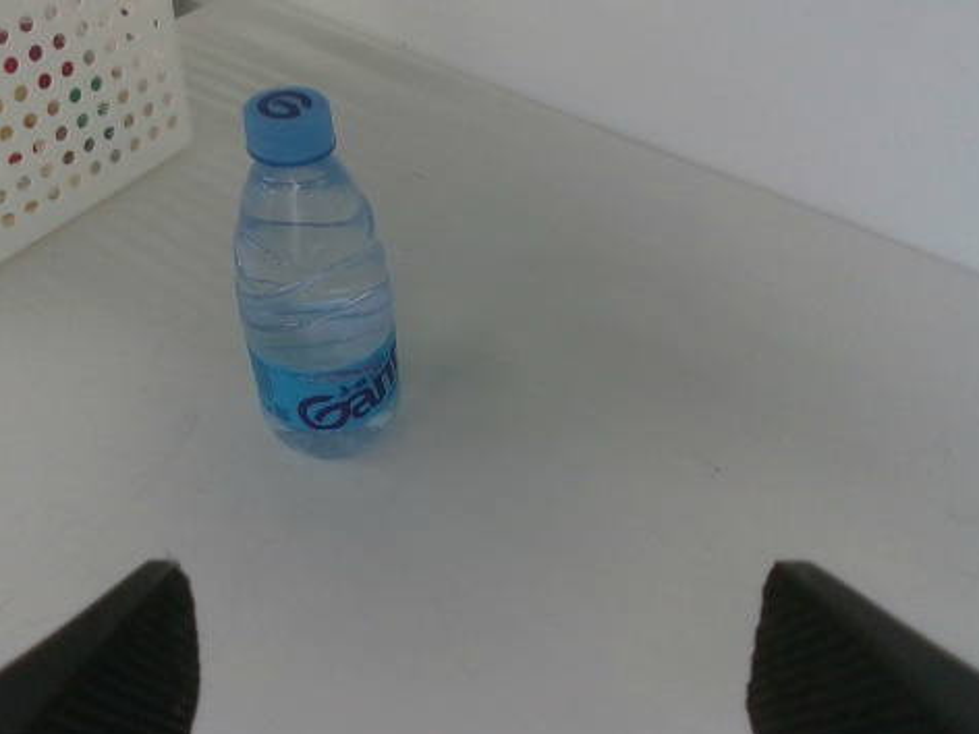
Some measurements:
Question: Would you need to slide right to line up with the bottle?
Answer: No.

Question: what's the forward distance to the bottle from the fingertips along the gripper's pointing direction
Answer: About 24 centimetres.

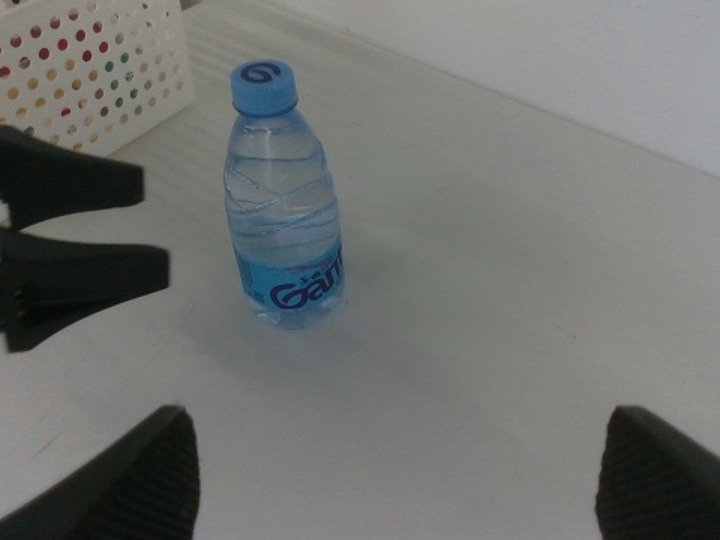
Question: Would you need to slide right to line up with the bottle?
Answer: No.

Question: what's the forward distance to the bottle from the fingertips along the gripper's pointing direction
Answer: About 25 centimetres.

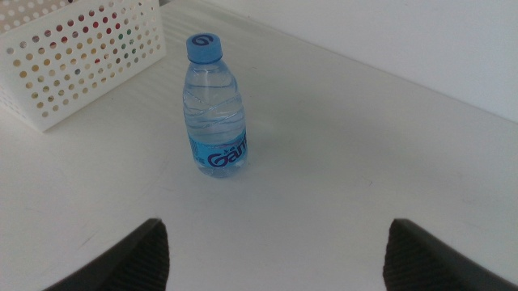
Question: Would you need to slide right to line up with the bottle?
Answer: No.

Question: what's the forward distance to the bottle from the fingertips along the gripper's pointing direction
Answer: About 24 centimetres.

